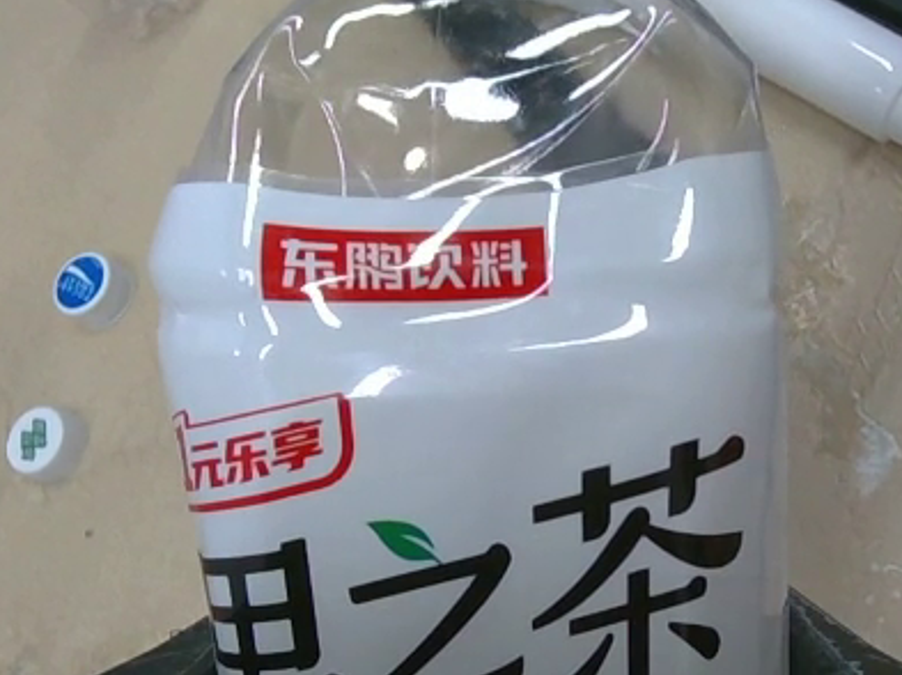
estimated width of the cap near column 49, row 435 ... 3.2 centimetres.
